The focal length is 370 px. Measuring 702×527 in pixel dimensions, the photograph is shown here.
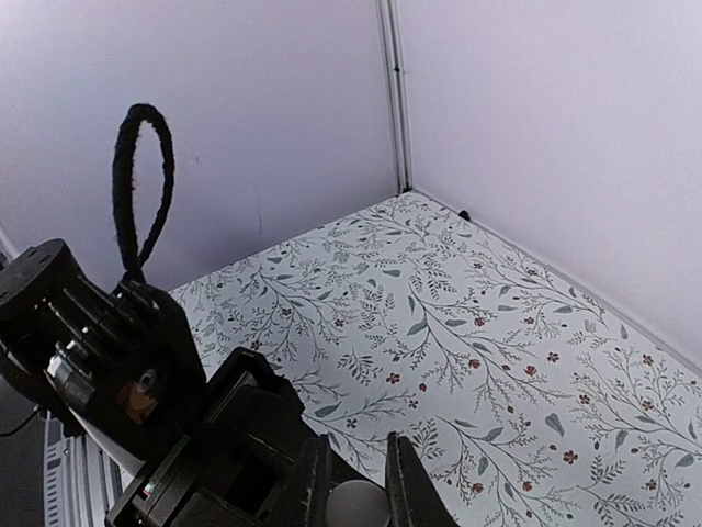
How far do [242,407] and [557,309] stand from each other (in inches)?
19.70

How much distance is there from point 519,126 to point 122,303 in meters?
0.61

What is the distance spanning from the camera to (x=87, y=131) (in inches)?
19.99

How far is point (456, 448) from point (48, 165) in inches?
29.93

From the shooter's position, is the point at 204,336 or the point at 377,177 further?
the point at 377,177

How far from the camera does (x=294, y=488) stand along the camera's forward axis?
6.8 centimetres

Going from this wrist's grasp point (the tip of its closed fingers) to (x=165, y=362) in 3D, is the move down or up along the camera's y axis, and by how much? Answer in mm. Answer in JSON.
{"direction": "up", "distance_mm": 27}

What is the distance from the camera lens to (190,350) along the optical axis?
0.306 feet

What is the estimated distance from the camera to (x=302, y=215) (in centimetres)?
81.1

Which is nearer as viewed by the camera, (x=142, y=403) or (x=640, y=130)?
(x=142, y=403)

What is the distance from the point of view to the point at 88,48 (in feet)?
1.45

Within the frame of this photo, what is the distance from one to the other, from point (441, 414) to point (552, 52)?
506 mm

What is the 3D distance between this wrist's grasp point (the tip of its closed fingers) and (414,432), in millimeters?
331

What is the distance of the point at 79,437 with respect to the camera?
0.40m

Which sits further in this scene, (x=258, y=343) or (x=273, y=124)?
(x=273, y=124)

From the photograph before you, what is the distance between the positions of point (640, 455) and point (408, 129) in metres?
0.75

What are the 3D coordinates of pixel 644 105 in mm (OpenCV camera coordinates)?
(361, -192, 336)

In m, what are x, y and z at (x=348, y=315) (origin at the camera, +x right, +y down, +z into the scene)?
(-0.006, 0.080, 0.551)

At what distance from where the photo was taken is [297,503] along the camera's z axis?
62 millimetres

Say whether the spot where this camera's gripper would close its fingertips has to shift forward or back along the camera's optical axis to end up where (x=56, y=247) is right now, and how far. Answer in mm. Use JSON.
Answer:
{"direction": "forward", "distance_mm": 44}

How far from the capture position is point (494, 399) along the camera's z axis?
1.316 ft

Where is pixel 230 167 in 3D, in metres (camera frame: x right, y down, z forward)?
(-0.235, -0.181, 0.681)

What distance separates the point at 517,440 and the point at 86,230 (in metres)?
0.77

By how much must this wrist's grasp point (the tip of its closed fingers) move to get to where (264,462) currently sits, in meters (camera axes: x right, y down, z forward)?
(-0.036, 0.028, 0.039)

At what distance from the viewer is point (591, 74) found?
382 millimetres

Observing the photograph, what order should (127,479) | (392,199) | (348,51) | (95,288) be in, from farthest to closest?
(392,199)
(348,51)
(127,479)
(95,288)

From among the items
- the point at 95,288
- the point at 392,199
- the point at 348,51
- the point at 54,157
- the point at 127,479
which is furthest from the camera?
the point at 392,199
